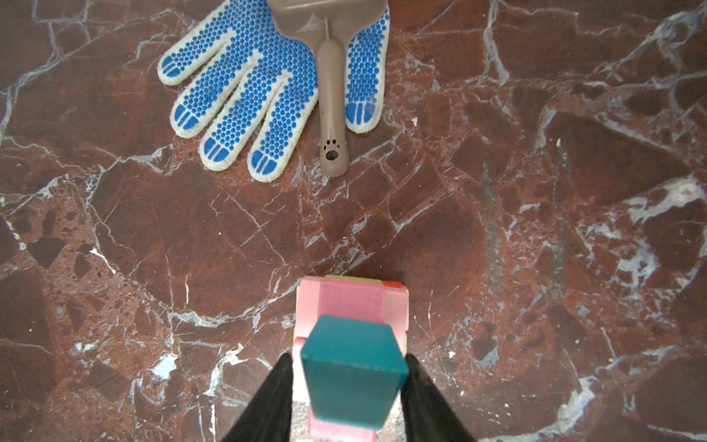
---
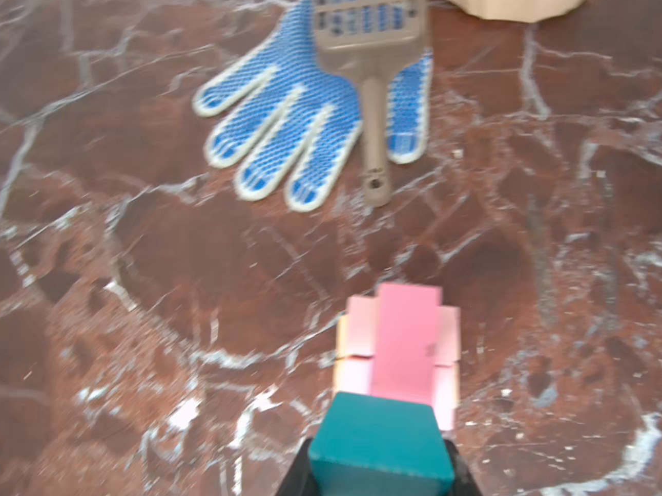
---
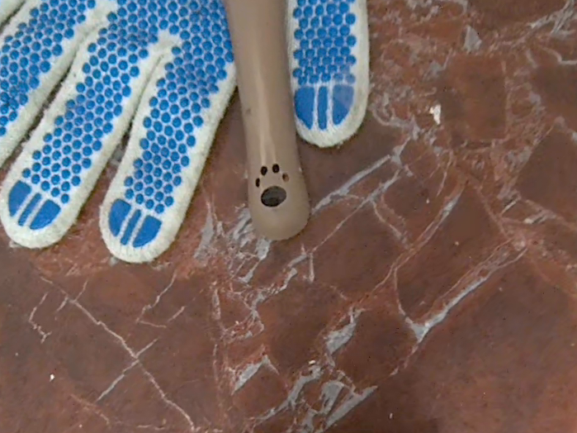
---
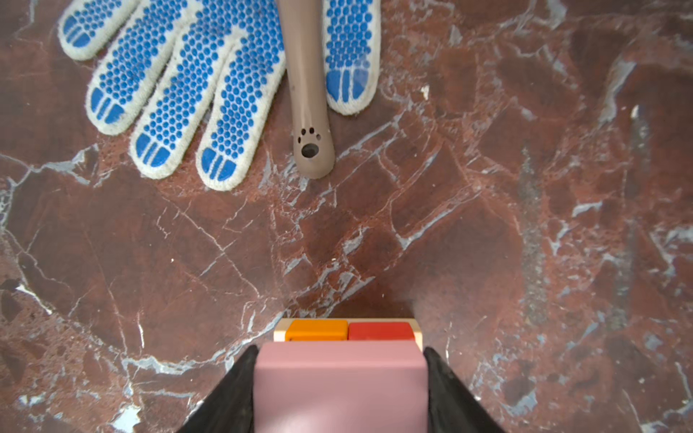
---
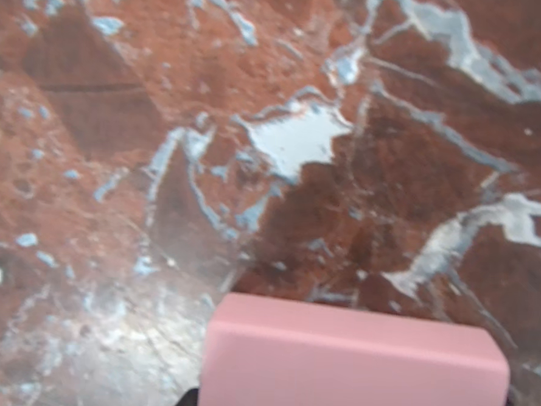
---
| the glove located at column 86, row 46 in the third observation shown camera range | 22.5 centimeters |
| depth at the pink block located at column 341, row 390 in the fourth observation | 8.4 centimeters |
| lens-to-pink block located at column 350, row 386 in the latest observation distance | 8.1 centimeters |
